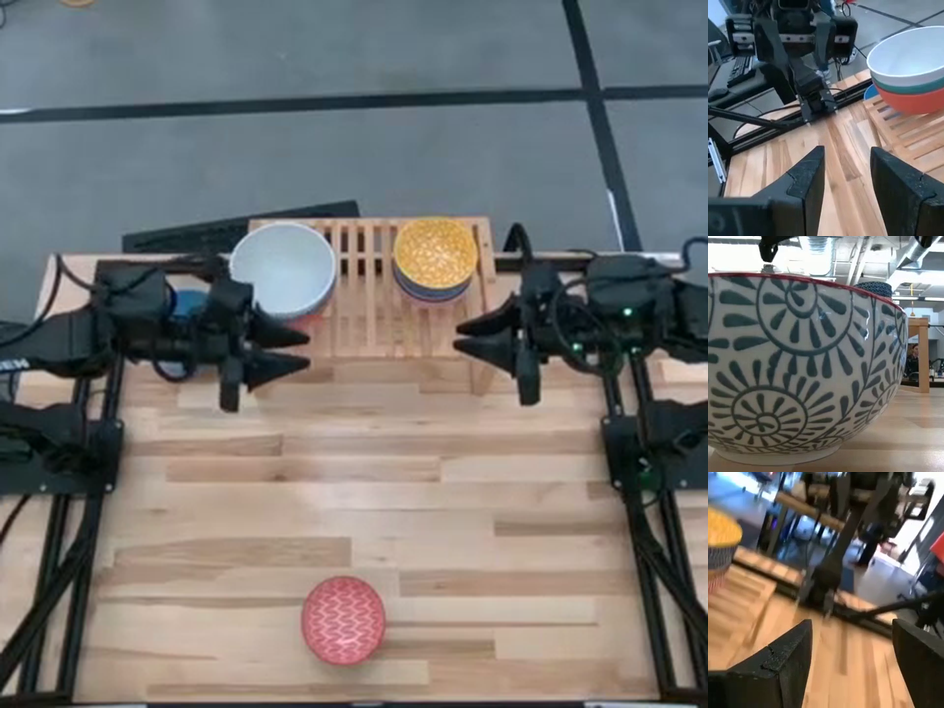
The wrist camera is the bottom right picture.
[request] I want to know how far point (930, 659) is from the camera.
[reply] Around 7 cm.
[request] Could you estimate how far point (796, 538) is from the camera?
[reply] That's 325 cm.
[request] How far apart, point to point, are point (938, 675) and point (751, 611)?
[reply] Roughly 32 cm in a straight line.
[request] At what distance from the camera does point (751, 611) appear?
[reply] Maybe 35 cm.
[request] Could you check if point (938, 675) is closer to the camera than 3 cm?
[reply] no
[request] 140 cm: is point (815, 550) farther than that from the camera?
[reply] yes
